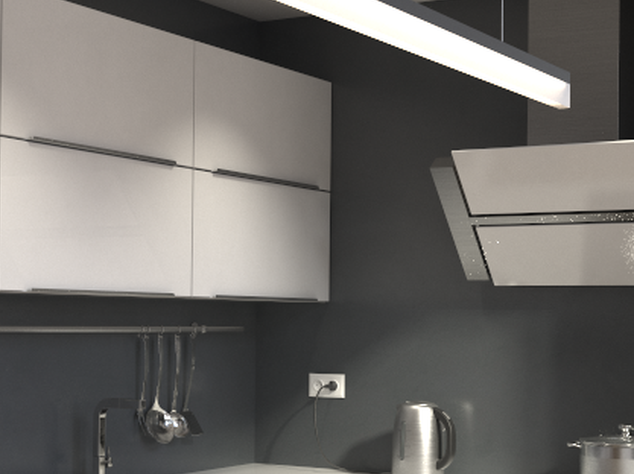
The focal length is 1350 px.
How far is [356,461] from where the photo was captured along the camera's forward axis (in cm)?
477

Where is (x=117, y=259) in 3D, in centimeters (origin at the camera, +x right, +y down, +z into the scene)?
(-57, 6, 387)

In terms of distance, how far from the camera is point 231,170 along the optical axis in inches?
171

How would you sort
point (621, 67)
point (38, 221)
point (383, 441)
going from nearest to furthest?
point (38, 221) < point (621, 67) < point (383, 441)

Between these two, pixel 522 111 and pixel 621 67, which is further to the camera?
pixel 522 111

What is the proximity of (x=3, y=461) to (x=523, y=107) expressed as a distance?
6.65 feet

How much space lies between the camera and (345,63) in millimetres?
4889

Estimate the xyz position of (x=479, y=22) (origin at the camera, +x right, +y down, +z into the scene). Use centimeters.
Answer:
(55, -73, 462)

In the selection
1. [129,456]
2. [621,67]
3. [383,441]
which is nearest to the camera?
[621,67]

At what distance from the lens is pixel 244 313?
4.96 meters

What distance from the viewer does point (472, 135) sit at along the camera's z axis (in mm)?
4609

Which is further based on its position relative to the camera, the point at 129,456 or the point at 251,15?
the point at 251,15

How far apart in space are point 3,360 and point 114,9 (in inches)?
47.7

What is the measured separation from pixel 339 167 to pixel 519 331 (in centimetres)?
91

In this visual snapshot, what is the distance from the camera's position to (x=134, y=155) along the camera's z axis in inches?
154

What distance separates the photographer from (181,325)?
4635 mm

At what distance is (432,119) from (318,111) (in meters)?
0.42

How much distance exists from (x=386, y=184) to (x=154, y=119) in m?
1.05

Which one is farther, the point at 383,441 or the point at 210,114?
the point at 383,441

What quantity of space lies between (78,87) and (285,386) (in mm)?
1627

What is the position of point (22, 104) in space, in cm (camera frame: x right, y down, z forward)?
(-77, -35, 356)

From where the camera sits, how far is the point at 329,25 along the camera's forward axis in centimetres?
493

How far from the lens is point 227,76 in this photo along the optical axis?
435cm
